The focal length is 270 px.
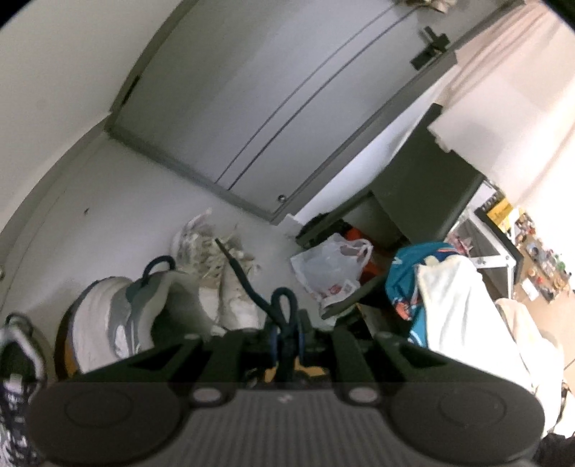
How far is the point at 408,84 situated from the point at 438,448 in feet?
3.272

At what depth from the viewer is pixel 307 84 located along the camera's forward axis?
0.693 meters

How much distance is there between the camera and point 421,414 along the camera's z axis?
47 mm

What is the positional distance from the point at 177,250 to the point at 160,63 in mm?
548

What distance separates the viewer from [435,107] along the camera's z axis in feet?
2.382

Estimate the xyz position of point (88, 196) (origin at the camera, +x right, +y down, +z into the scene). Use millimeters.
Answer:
(-446, -126, 468)

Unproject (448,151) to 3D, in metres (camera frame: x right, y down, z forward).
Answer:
(0.459, -0.288, 0.620)

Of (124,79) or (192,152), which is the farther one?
(192,152)

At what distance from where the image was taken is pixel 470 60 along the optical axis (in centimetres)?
57.5

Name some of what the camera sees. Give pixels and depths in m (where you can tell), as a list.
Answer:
- grey sneaker (119,316)
- black-and-white shoe (14,377)
- plastic bag (331,266): 0.851 m
- grey door (252,108): 0.722 m

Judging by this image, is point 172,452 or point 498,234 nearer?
point 172,452

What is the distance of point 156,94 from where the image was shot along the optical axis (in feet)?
2.031

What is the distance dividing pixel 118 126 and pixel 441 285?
39.91 inches

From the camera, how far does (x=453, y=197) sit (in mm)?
636

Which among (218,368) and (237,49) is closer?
(218,368)

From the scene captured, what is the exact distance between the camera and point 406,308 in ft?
1.932

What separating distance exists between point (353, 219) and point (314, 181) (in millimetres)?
258

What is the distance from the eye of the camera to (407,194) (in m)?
0.803
